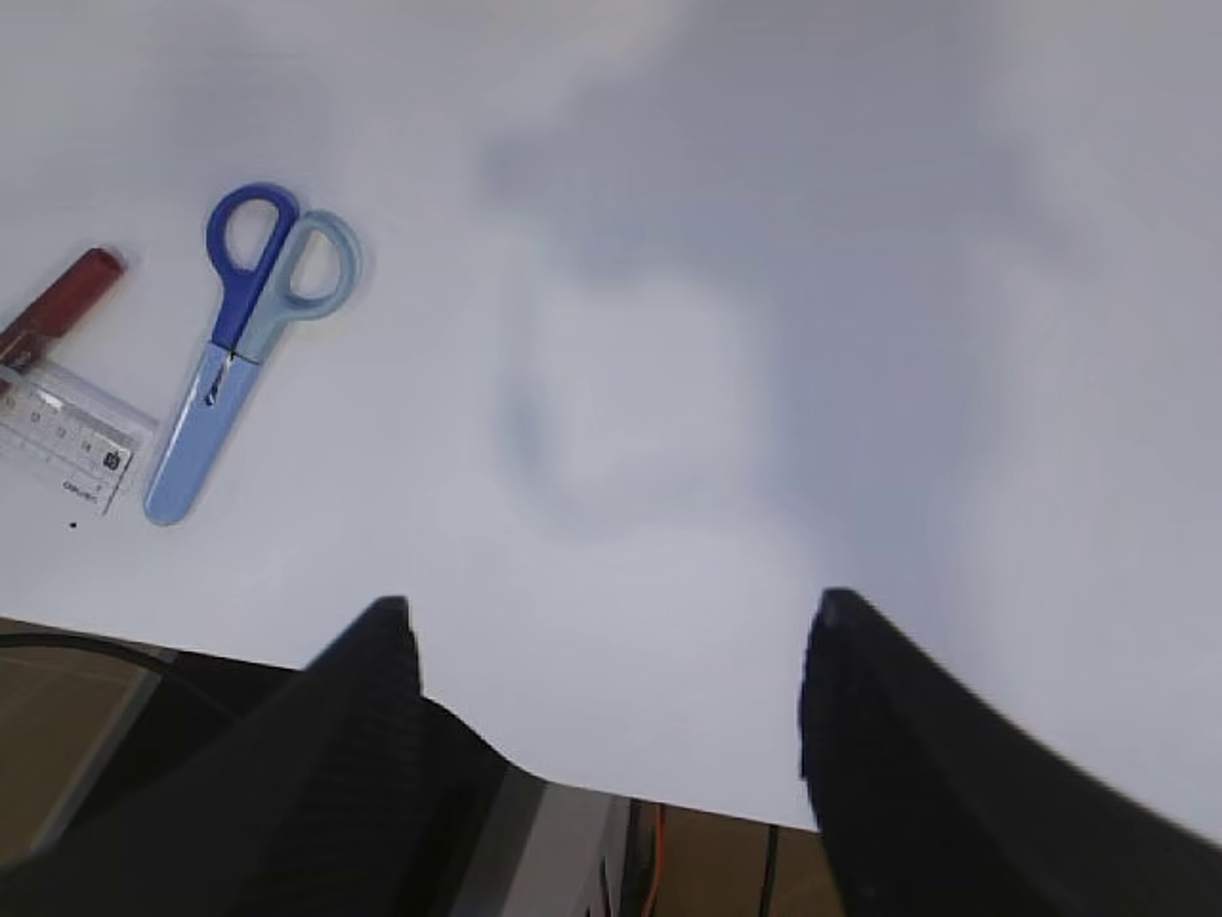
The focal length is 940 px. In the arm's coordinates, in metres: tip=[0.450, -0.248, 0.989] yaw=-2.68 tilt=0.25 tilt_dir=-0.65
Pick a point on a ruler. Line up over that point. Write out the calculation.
Ruler: at (65, 430)
Where the gripper would land: (659, 379)
Error right in the picture ~ -0.207 m
Error up in the picture ~ -0.020 m
Picture right, in the arm's axes = (cos(yaw), sin(yaw)) = (cos(-2.68), sin(-2.68)) = (-0.895, -0.445)
Picture up, in the arm's axes = (-sin(yaw), cos(yaw)) = (0.445, -0.895)
Move = error right * picture right + error up * picture up = -0.207 * (-0.895, -0.445) + (-0.020) * (0.445, -0.895) = (0.176, 0.110) m
Target = tip + move = (0.450, -0.248) + (0.176, 0.110) = (0.626, -0.138) m
Length of the move = sqrt(0.176**2 + 0.110**2) = 0.208 m
Already lined up (within 0.02 m)? 0.208 >= 0.02, so no
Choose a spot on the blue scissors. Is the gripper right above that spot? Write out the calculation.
Blue scissors: at (260, 304)
Where the gripper would land: (659, 379)
Error right in the picture ~ -0.132 m
Error up in the picture ~ 0.024 m
Picture right, in the arm's axes = (cos(yaw), sin(yaw)) = (cos(-2.68), sin(-2.68)) = (-0.895, -0.445)
Picture up, in the arm's axes = (-sin(yaw), cos(yaw)) = (0.445, -0.895)
Move = error right * picture right + error up * picture up = -0.132 * (-0.895, -0.445) + 0.024 * (0.445, -0.895) = (0.129, 0.037) m
Target = tip + move = (0.450, -0.248) + (0.129, 0.037) = (0.579, -0.211) m
Length of the move = sqrt(0.129**2 + 0.037**2) = 0.134 m
Lined up (within 0.02 m)? 0.134 >= 0.02, so no
